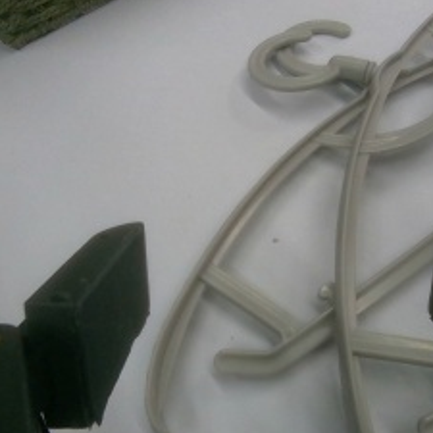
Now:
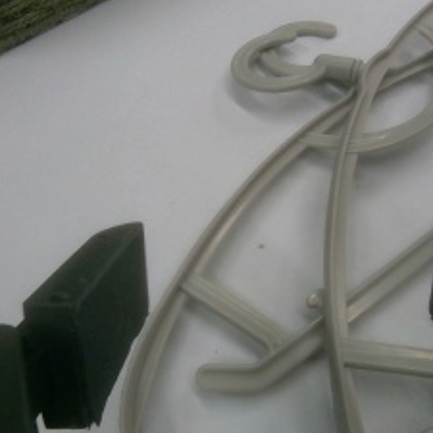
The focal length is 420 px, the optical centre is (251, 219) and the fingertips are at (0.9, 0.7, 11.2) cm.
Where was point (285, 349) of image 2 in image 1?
[298, 337]
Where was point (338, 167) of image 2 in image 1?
[350, 167]
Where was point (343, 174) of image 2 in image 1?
[355, 173]
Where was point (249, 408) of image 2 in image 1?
[263, 391]
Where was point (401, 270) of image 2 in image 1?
[408, 266]
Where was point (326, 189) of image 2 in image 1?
[338, 187]
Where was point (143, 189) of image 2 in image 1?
[161, 183]
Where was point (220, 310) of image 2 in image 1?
[236, 300]
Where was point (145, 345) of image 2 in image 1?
[168, 330]
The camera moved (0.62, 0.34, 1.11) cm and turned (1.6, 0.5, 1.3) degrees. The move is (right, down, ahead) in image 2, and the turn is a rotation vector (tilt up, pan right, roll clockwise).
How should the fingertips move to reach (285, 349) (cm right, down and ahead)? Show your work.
Same point in image 1: (298, 337)
Lens distortion: small
With the camera's turn undone = (298, 337) rotated by (-1.6, -0.5, -1.3) degrees = (297, 349)
Disparity in x = 297 - 285 = 12 px
Pixels from centre = 297 - 251 = 46 px
Depth = (focal length × move right - pixels from centre × move ahead) / disparity = (420 × 0.62 - 46 × 1.11) / 12 = (260.4 - 51.06) / 12 = 209.34 / 12 = 17.4 cm
Right of the camera = (x - centre x) × depth / focal length = (285 - 251) × 17.4 / 420 = 1.4 cm
Down from the camera = (y - centre y) × depth / focal length = (349 - 219) × 17.4 / 420 = 5.4 cm
Offset = (right, down, depth) - fingertips = (1.4, 5.4, 17.4) - (0.9, 0.7, 11.2) = (0.5, 4.7, 6.2) cm
If I closed now, would that point be between the fingertips? no
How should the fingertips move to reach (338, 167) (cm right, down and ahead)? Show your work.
Same point in image 1: (350, 167)
Lens distortion: small, but there's too little parallax to triangulate reliably
Depth ≈ 21.5 cm
Right of the camera = (x - centre x) × depth / focal length = (338 - 251) × 21.5 / 420 = 4.5 cm
Down from the camera = (y - centre y) × depth / focal length = (167 - 219) × 21.5 / 420 = -2.7 cm
Offset = (right, down, depth) - fingertips = (4.5, -2.7, 21.5) - (0.9, 0.7, 11.2) = (3.6, -3.4, 10.3) cm
If I closed now, would that point be between the fingertips? no
